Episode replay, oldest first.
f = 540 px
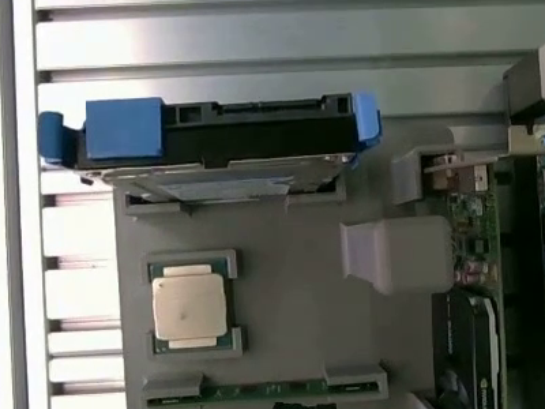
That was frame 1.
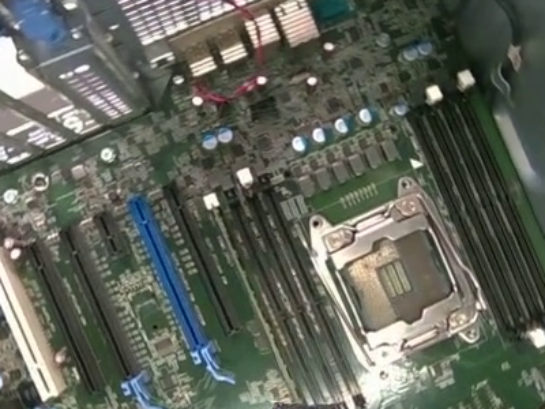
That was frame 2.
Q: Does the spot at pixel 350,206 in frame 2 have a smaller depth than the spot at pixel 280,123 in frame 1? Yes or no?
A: no
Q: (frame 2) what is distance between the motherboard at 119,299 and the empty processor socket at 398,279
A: 16.0 cm
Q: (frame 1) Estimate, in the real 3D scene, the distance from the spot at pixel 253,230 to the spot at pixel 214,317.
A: 5.8 cm
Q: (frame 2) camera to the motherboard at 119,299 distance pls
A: 30.3 cm
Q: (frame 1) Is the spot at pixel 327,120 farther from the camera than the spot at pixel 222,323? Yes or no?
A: no
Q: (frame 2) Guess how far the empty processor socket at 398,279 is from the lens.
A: 30.8 cm
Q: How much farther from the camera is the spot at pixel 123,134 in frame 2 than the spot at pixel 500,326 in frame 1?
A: 4.9 cm
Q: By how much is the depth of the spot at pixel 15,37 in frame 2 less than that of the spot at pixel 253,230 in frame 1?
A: 13.9 cm
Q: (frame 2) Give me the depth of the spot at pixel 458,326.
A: 30.2 cm
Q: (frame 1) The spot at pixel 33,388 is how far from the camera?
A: 33.8 cm
